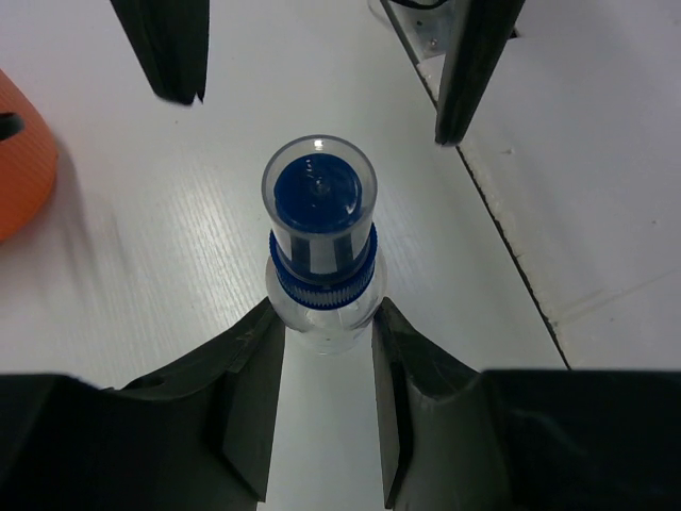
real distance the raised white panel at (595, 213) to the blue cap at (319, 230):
409 mm.
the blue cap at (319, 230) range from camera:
69 mm.
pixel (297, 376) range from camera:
321 mm.
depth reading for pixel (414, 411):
60 mm.
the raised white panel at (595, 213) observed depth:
394 mm.
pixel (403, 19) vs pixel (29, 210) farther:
Pixel (403, 19).
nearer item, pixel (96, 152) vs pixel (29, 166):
Pixel (29, 166).
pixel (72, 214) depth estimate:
331 mm.
